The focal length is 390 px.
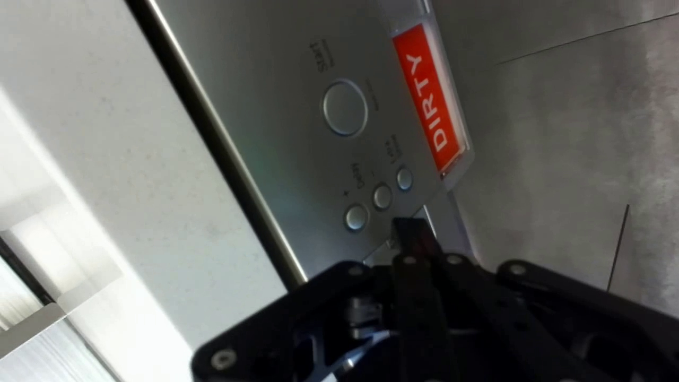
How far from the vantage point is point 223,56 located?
126mm

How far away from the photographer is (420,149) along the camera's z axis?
7.34 inches

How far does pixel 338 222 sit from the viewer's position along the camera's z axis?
0.510ft

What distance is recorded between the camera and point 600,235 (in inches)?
35.31

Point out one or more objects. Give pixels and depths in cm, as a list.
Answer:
- large round Start button (345, 107): 15.5 cm
- red DIRTY sign (429, 95): 21.0 cm

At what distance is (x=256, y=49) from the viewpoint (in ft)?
0.43

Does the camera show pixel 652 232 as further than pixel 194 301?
Yes

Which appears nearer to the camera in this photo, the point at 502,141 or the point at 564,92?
the point at 564,92

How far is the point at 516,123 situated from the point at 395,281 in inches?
33.35

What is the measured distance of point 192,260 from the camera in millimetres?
119

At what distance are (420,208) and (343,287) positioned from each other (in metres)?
0.09

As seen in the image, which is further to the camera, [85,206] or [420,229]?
[420,229]

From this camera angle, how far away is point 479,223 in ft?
3.40

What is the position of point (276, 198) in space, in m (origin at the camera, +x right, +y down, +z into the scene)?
(-0.024, 0.002, 0.140)

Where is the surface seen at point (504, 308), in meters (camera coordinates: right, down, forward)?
(0.040, 0.028, 0.096)

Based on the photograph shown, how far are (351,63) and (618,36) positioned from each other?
2.510ft

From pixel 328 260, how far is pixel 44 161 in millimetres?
96

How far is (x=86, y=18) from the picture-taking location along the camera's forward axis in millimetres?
101
